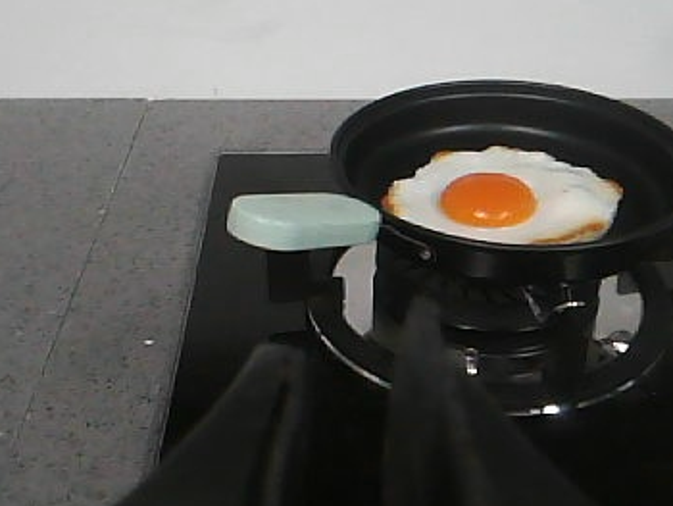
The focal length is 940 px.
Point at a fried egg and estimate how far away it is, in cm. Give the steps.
Pixel: (502, 195)
Opposite edges: (402, 179), (615, 212)
Size in the image = sqrt((615 - 402)**2 + (212 - 179)**2) = 216 px
True size ~ 9.8 cm
Distance from the camera = focal length * true size / size in the image = 940 * 9.8 / 216 = 42.6 cm
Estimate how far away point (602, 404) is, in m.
0.408
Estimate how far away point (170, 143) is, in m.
0.634
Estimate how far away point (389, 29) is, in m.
0.683
